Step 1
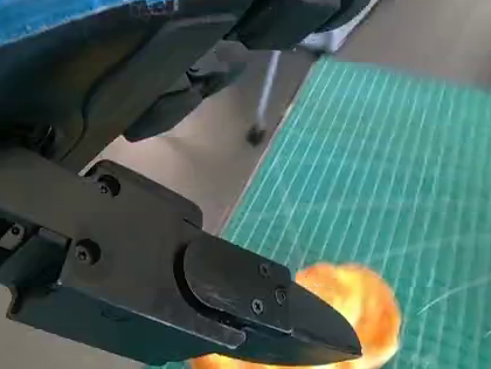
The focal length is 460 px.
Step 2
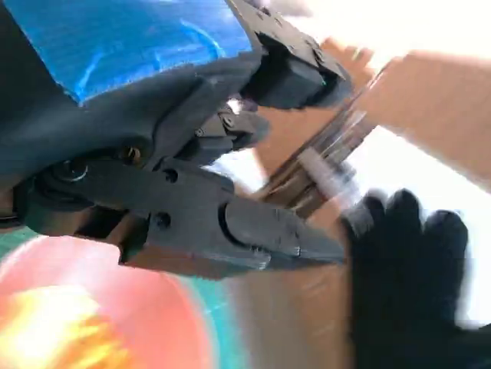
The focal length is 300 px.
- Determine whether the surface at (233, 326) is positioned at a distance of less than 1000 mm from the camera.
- Yes.
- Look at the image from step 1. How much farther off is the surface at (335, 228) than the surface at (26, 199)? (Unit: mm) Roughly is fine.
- How much farther the surface at (335, 228) is than the surface at (26, 199) from the camera: 252 mm.
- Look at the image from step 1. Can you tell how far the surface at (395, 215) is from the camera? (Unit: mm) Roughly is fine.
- From the lens, the surface at (395, 215) is about 322 mm away.
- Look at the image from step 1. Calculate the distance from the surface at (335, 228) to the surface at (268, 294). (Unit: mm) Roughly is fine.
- The actual distance between the surface at (335, 228) and the surface at (268, 294) is close to 229 mm.
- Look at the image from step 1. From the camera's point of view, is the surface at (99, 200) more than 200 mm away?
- No.
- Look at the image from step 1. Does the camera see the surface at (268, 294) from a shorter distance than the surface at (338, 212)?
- Yes.
